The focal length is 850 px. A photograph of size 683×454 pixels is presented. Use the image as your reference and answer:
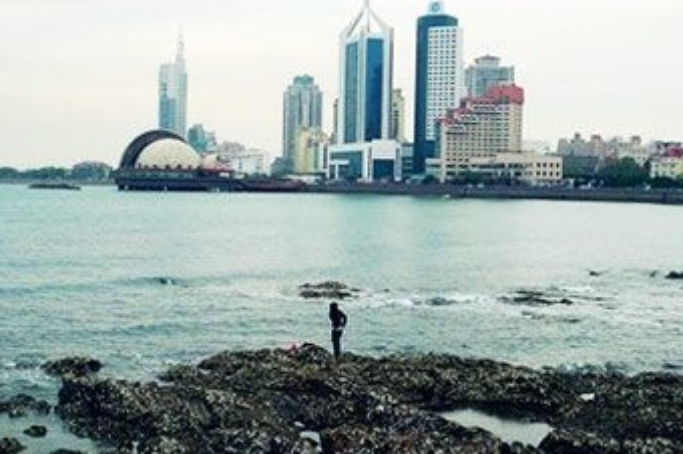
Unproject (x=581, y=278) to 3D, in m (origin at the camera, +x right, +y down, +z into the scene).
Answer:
(18.99, 4.12, 67.80)

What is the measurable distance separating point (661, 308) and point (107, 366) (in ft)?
114

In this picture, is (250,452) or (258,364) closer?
(250,452)

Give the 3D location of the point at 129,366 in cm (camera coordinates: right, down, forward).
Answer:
(-869, 573, 3413)

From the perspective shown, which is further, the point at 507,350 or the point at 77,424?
the point at 507,350

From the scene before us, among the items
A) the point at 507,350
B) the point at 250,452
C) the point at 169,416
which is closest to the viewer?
the point at 250,452

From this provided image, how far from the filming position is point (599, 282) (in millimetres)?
65195

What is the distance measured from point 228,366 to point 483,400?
32.3 feet

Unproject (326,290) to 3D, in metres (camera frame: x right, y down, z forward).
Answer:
(-1.04, 4.27, 56.52)

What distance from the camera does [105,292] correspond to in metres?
54.2

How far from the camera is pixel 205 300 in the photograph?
52141 millimetres

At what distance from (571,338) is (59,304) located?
2849 centimetres

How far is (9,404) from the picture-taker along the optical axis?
1068 inches

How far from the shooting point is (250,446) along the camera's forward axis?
21272mm

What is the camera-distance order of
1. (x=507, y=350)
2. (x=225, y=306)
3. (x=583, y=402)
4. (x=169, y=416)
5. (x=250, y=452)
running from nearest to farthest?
1. (x=250, y=452)
2. (x=169, y=416)
3. (x=583, y=402)
4. (x=507, y=350)
5. (x=225, y=306)

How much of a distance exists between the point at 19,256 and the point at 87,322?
34.1m

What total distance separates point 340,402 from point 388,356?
998 centimetres

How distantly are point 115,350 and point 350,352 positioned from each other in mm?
10467

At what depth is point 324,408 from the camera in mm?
26395

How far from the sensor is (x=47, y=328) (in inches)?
1622

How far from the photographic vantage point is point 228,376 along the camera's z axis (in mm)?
30960

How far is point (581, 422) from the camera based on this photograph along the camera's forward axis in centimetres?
2712
